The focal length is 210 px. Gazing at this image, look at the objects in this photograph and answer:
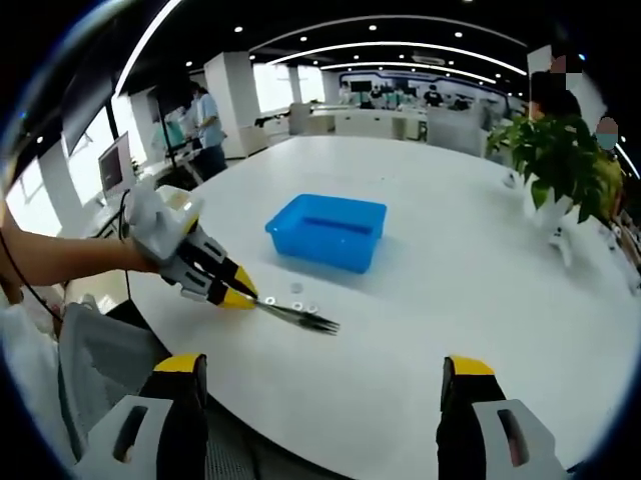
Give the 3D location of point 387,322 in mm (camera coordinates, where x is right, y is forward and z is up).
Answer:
(77, 239, -82)

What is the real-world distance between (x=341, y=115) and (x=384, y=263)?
264.8 centimetres

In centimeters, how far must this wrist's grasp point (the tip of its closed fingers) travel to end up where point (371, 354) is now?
11.0

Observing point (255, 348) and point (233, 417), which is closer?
point (233, 417)

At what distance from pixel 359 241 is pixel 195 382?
1.033 ft

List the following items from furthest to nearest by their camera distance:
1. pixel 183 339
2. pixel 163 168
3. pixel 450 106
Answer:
pixel 450 106, pixel 163 168, pixel 183 339

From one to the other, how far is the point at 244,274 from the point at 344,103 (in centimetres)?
538.4

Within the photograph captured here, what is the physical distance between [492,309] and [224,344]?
365 mm

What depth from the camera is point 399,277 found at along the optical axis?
0.288 meters

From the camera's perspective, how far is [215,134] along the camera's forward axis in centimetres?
170.0

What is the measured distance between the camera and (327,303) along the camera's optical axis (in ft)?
0.884

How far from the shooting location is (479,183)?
0.510 meters

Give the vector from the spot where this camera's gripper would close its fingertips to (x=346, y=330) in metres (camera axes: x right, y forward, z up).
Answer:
(0.023, 0.112, -0.028)

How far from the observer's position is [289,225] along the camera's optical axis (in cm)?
37.3

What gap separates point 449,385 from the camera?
7.2cm

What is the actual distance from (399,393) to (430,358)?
2.12 inches

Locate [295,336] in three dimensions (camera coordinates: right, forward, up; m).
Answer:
(-0.032, 0.238, -0.097)

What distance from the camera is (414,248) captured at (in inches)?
12.93

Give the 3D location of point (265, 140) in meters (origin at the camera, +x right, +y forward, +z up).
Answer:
(-1.182, 3.815, 2.364)

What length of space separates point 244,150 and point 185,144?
2.371 metres

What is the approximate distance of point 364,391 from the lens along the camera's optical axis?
181 mm

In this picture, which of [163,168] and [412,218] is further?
[163,168]

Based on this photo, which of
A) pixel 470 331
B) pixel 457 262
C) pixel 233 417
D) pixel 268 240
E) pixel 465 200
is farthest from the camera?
pixel 465 200

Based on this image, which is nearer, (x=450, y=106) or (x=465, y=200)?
(x=465, y=200)

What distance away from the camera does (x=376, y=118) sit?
2097mm

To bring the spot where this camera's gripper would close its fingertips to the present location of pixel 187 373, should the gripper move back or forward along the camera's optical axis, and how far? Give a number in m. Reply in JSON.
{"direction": "back", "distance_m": 0.054}

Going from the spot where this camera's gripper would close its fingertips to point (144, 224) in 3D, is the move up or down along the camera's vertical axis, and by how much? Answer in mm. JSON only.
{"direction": "up", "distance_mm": 90}
